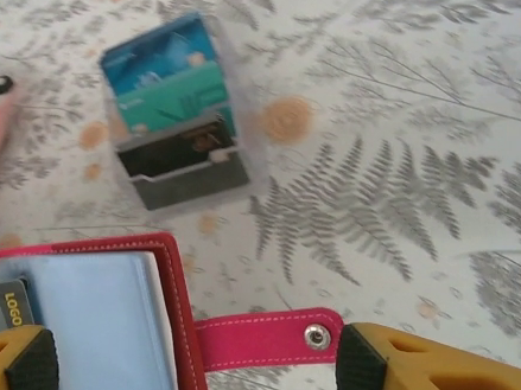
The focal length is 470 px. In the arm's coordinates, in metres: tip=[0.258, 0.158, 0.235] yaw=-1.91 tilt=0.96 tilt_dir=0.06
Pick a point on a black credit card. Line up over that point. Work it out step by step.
Black credit card: at (182, 146)
Going straight down, the gripper lands at: (326, 358)
Offset right in the image ≈ -0.105 m
Offset up in the image ≈ 0.145 m
Image right, in the arm's axes = (cos(yaw), sin(yaw)) = (cos(-1.91), sin(-1.91)) = (-0.333, -0.943)
Image up, in the arm's axes = (-sin(yaw), cos(yaw)) = (0.943, -0.333)
Move = offset right × image right + offset up × image up = -0.105 × (-0.333, -0.943) + 0.145 × (0.943, -0.333) = (0.172, 0.051) m
Target = tip + move = (0.258, 0.158) + (0.172, 0.051) = (0.430, 0.209) m
Length of the move = √(0.172² + 0.051²) = 0.179 m
Lined up before the move (within 0.02 m)? 0.179 ≥ 0.02, so no
